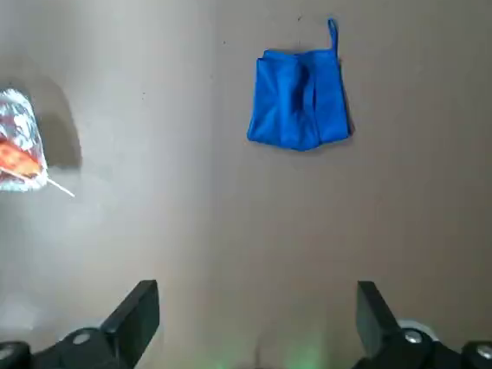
Camera frame vertical offset sign from the gripper's centerline for the dishcloth: up
left or right from the fingertips to the dishcloth: right
depth at the dishcloth: 0.529m
